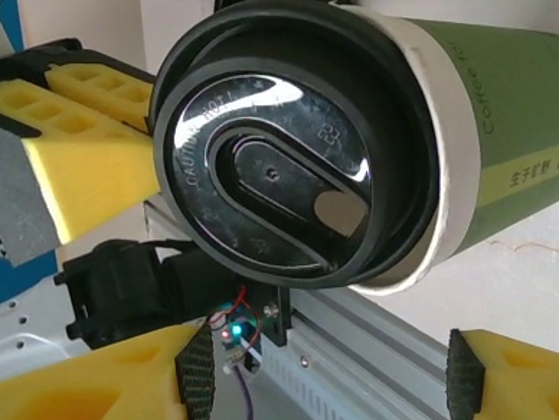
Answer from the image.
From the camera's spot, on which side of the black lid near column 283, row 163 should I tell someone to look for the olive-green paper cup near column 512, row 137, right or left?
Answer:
right
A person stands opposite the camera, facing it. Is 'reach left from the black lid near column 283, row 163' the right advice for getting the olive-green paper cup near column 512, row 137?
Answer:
yes
